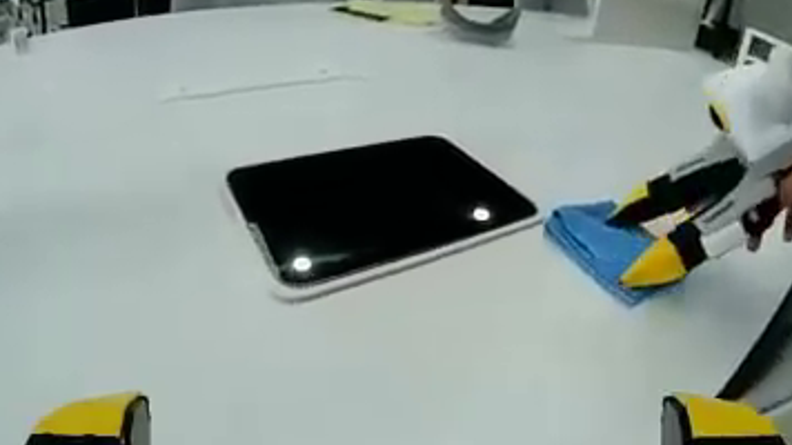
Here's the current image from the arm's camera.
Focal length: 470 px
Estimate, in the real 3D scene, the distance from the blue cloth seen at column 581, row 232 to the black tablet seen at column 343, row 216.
190 mm.
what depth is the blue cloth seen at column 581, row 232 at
359 mm.
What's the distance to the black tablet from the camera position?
361 mm.
